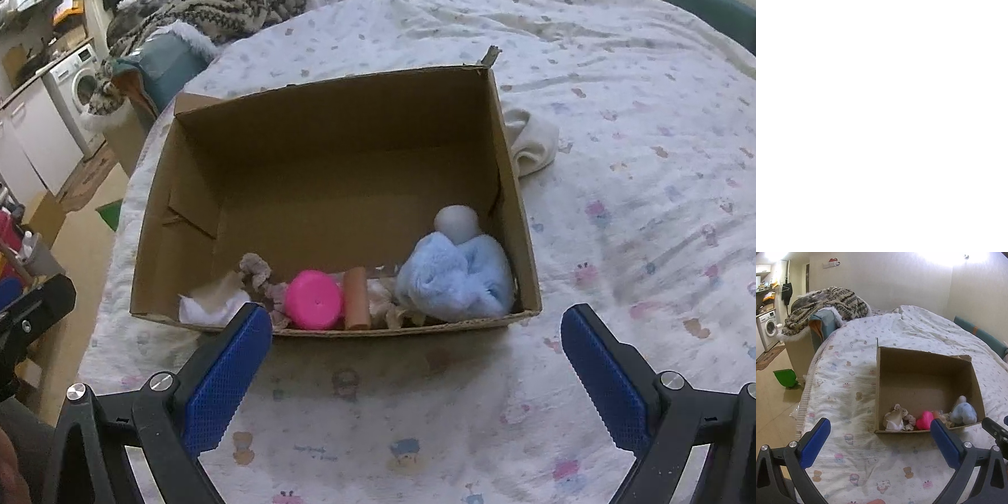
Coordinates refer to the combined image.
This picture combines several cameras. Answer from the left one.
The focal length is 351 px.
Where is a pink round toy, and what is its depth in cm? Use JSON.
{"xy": [314, 301], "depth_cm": 24.3}
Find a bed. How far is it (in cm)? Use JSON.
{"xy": [680, 132], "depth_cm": 38.6}
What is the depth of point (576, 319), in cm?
9.4
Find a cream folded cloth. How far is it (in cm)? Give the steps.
Position in the image: (529, 144)
Opposite edges: (526, 109), (542, 170)
Size in the image = √((542 − 526)² + (170 − 109)²) = 63 px
Physical size ≈ 6.4 cm
Depth = focal length × physical size ÷ size in the image = 351 × 6.4 ÷ 63 = 35.7 cm
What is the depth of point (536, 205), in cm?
33.3
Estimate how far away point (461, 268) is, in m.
0.206
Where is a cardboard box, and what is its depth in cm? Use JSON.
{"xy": [330, 132], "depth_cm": 30.3}
